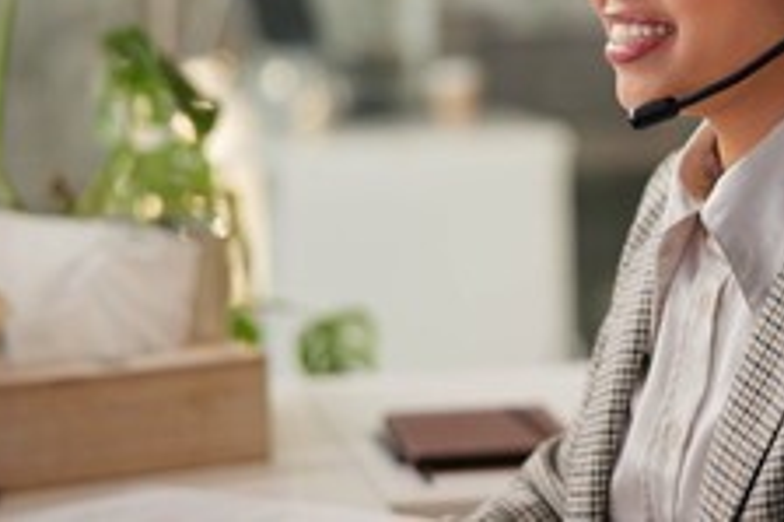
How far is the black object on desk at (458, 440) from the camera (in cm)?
168.0
